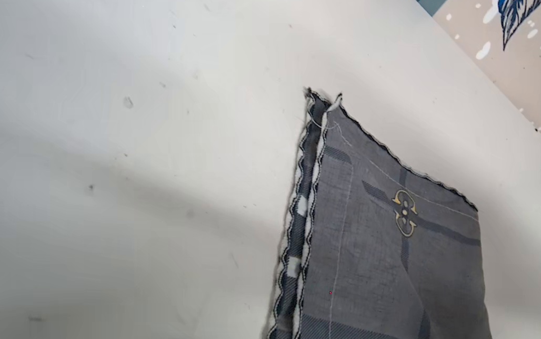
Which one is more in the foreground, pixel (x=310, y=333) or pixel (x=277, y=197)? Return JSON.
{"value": "pixel (x=310, y=333)"}
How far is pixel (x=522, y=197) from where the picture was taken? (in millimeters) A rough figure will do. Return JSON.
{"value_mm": 450}
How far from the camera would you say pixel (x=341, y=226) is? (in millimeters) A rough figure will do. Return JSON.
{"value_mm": 232}
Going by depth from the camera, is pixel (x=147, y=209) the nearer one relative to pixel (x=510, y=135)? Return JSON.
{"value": true}
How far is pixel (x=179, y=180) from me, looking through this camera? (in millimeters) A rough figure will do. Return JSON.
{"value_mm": 191}
